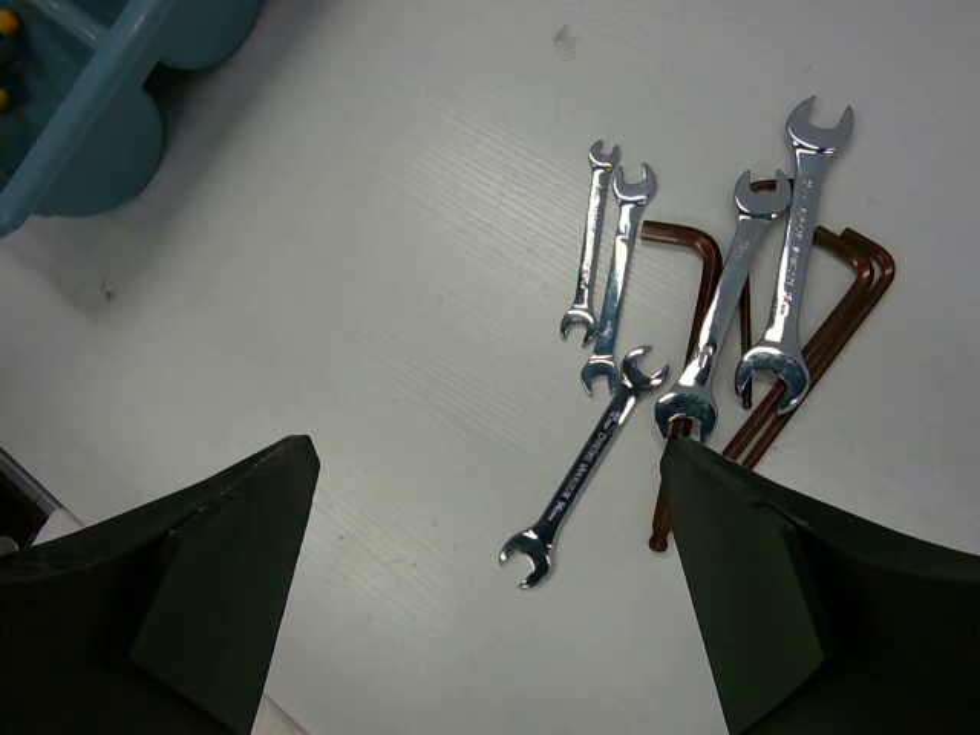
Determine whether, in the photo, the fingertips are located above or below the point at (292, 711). above
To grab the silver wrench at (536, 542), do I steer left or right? right
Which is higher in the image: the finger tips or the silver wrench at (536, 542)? the finger tips
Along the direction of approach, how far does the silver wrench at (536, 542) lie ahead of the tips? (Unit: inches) 2.5
